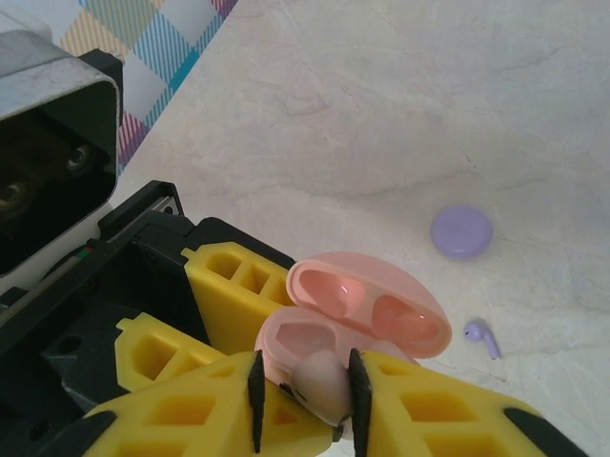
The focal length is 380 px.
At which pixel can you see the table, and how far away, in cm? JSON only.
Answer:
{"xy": [381, 115], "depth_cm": 43.2}

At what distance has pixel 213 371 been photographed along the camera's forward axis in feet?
0.257

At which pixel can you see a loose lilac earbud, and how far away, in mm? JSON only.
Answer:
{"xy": [481, 337], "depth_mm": 299}

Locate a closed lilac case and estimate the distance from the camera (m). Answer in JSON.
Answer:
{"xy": [461, 232], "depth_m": 0.323}

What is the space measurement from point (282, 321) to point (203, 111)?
55.8 centimetres

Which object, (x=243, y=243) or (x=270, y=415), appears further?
(x=243, y=243)

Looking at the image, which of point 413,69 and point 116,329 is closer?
point 116,329

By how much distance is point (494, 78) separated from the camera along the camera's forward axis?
38.4 centimetres

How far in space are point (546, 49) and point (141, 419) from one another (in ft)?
1.515

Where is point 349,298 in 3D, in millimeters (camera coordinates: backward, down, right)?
(-107, 20, 14)

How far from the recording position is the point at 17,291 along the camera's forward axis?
0.358 ft

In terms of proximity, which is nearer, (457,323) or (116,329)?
(116,329)

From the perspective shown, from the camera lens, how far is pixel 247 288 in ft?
0.411

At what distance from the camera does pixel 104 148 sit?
9.7 cm

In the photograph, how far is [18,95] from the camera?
0.231ft

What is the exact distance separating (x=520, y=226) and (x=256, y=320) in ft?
0.940

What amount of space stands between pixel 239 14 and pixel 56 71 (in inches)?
26.63

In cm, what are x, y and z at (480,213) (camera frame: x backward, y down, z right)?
(-32.2, -1.4, 15.6)

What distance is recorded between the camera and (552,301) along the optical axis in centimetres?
29.0

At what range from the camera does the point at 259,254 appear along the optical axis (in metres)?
0.132
